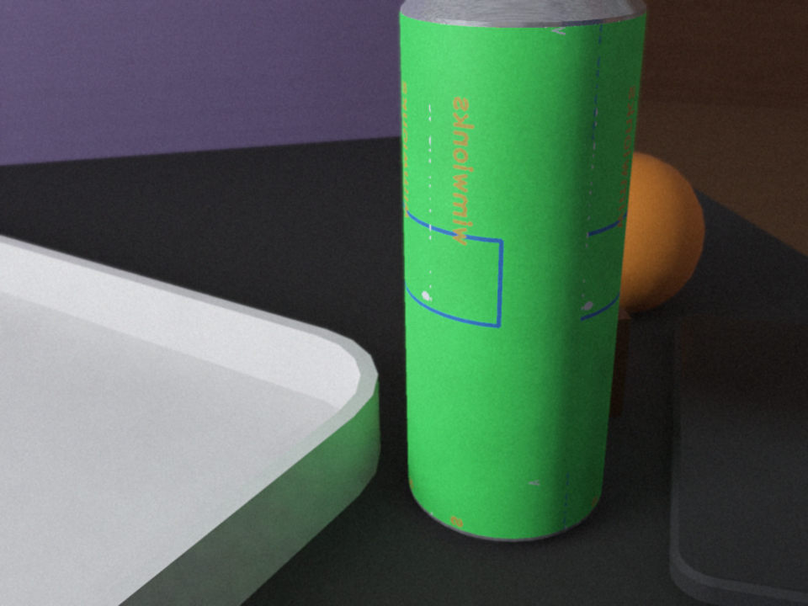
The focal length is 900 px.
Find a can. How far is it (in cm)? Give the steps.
Location: (514, 252)
Edge pixels: (405, 271), (621, 271)
Size in pixels = 621 − 405 = 216 px
Physical size ≈ 5.0 cm
Depth = focal length × physical size / size in pixels = 900 × 5.0 / 216 = 20.8 cm
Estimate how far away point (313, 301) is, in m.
0.367
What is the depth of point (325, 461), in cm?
23.2
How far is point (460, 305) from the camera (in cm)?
20.3
